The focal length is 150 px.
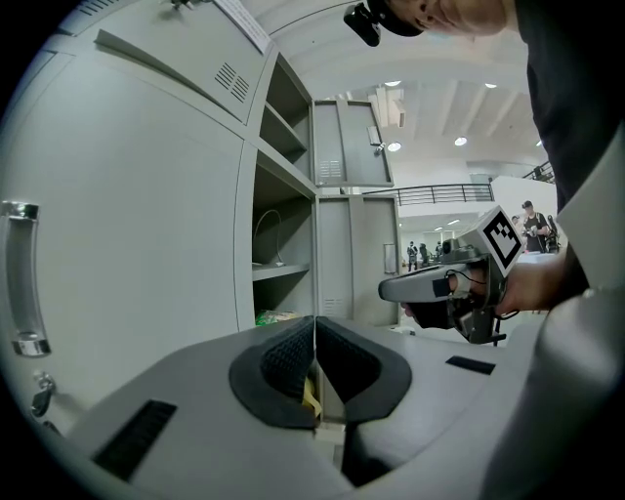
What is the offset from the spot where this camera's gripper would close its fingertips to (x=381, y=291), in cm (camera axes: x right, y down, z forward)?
(7.8, 0.0, 6.3)

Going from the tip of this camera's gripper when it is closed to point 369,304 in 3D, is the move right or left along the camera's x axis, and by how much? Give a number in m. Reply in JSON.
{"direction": "right", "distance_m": 0.164}

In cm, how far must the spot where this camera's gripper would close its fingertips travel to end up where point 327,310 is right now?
35.7

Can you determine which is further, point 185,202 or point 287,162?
point 287,162

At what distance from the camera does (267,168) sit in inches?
10.46

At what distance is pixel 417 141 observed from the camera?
454.3 centimetres

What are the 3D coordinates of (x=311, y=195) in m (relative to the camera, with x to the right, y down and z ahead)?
(-0.006, -0.161, 0.430)

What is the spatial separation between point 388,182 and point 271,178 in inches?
14.61

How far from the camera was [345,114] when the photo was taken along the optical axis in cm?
44.8

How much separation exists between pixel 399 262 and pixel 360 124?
0.532m

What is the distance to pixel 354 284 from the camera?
42.1 cm

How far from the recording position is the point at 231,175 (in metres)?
0.175

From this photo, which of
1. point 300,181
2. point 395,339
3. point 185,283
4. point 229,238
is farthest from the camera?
point 300,181

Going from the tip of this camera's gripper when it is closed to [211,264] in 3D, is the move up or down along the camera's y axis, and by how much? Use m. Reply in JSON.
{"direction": "up", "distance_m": 0.036}

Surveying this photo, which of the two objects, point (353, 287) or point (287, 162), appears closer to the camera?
point (287, 162)

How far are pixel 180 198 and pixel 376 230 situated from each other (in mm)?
459

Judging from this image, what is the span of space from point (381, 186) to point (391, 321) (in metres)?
0.440

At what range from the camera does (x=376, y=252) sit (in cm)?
43.1

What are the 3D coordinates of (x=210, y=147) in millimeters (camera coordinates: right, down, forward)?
(-127, -126, 140)

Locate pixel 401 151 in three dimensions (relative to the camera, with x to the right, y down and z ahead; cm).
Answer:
(376.1, -413.3, 503.7)

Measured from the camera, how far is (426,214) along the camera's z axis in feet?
18.162

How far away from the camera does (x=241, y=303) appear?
186mm

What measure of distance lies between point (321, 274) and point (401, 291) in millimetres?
299

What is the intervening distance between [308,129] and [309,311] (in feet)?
2.269

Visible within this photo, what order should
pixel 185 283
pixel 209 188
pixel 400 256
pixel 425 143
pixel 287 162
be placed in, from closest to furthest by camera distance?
pixel 185 283 < pixel 209 188 < pixel 287 162 < pixel 400 256 < pixel 425 143

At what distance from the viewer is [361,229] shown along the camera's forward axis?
42.5 cm

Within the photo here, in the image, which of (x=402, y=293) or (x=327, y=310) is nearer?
(x=402, y=293)
